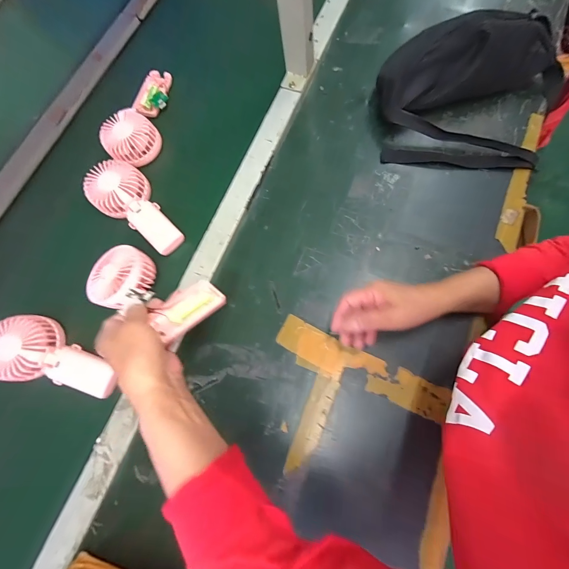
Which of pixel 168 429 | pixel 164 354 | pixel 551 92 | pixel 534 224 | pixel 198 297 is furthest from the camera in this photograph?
pixel 534 224

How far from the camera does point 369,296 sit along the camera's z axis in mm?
343

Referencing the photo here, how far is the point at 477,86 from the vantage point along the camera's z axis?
0.43 m

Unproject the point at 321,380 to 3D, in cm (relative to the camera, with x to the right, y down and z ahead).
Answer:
(5.1, 12.8, 39.4)

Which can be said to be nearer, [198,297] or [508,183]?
[198,297]

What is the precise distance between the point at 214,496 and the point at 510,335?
0.934ft

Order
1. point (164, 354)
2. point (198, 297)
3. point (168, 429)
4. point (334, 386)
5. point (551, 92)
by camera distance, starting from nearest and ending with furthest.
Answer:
point (168, 429) < point (164, 354) < point (198, 297) < point (334, 386) < point (551, 92)

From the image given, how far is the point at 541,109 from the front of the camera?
0.43m

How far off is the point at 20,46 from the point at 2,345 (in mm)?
726

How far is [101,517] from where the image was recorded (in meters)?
0.39

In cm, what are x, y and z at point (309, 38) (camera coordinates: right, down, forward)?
(4.2, -40.6, 45.6)

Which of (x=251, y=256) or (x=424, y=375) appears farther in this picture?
(x=251, y=256)

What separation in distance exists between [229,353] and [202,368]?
0.137 feet

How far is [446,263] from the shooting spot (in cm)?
40.0

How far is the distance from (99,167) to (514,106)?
2.234 ft

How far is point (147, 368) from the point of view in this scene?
10.79 inches

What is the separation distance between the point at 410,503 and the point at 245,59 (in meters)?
0.83

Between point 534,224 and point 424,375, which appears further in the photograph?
point 534,224

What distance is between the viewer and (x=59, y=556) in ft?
1.25

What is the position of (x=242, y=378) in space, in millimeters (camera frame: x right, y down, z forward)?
(-55, 128, 411)

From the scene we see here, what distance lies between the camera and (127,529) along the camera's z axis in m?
0.38

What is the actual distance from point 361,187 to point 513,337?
0.30 m

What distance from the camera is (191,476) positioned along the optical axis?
246 mm
